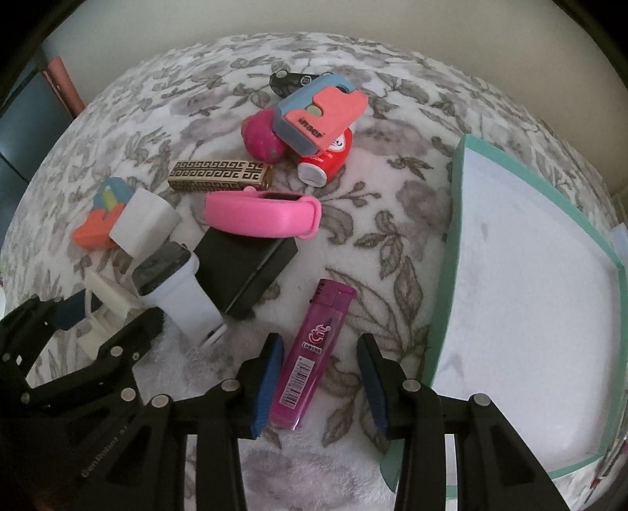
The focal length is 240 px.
What's the camera depth reading for the shallow mint-rimmed white tray at pixel <457, 244>?
Answer: approximately 110 mm
What's the depth of the translucent magenta lighter at pixel <310, 350> in this frame?
Answer: approximately 114 mm
What's the spatial distance between point <462, 458> and the black box at pixel <247, 267>?
Answer: approximately 114 mm
is the black box at pixel <247, 267> behind point <462, 458> depth-wise
Return a boolean.
Answer: true
